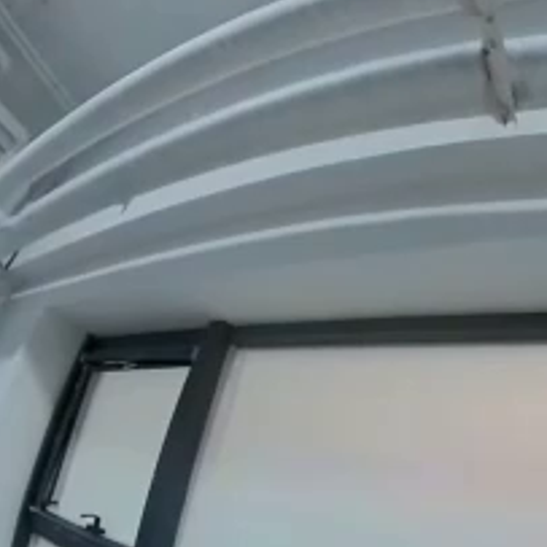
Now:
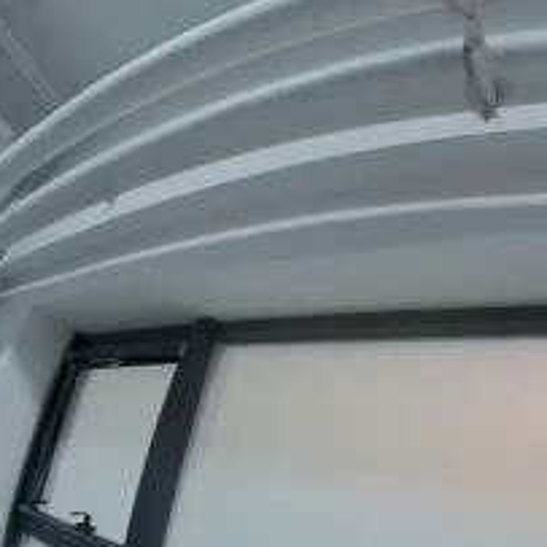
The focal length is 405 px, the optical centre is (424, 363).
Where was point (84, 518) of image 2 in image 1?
[94, 520]
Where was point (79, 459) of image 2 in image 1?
[90, 460]
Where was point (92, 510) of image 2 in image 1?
[103, 512]
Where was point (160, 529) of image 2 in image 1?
[170, 531]
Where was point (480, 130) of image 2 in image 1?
[498, 134]
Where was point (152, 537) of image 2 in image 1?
[162, 539]
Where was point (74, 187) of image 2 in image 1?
[89, 189]
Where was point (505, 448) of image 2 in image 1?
[520, 455]
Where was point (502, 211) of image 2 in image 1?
[519, 216]
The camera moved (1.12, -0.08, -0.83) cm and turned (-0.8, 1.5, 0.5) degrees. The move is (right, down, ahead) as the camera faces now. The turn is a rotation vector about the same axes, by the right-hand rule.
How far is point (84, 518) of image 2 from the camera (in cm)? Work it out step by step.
Match in image 1: (94, 520)
Lens distortion: too large to triangulate
Depth by eye ≈ 121.7 cm
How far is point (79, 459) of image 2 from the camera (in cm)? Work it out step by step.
Match in image 1: (90, 460)
Lens distortion: too large to triangulate
Depth by eye ≈ 134.6 cm
